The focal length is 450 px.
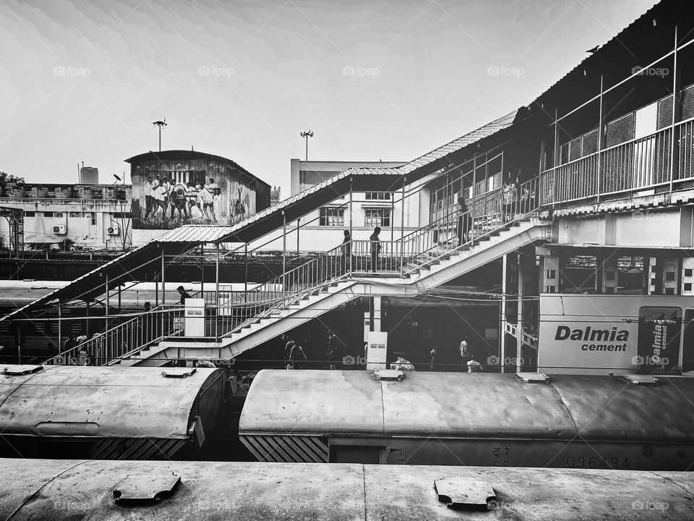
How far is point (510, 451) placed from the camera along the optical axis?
739cm

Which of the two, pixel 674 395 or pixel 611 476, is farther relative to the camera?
pixel 674 395

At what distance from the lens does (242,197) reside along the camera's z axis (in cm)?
3797

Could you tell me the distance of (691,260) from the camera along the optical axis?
1207 cm

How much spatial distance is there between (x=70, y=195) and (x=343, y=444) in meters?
43.5

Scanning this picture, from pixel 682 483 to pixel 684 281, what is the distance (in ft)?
30.7

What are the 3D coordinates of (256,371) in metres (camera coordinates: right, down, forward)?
(-3.08, 3.76, 15.12)

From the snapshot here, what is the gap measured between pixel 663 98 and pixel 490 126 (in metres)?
5.99

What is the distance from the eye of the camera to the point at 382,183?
47.0 ft

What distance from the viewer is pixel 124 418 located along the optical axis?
7539 millimetres

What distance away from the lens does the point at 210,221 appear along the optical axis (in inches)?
1417

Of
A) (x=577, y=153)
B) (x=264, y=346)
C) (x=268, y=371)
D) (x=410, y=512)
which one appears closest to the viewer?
(x=410, y=512)

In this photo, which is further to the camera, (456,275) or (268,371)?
(456,275)

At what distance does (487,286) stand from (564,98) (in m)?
12.9

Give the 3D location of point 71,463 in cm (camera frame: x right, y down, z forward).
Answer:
(-338, 249, 548)

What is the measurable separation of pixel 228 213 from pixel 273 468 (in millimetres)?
32615

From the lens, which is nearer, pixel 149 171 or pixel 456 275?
pixel 456 275

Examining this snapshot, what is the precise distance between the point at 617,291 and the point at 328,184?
935 centimetres

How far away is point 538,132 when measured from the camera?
13.9 m

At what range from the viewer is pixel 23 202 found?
4000 centimetres

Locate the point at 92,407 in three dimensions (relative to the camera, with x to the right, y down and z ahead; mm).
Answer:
(-4381, 2517, 7668)

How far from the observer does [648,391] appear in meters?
8.08

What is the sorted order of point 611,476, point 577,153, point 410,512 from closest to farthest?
point 410,512 < point 611,476 < point 577,153
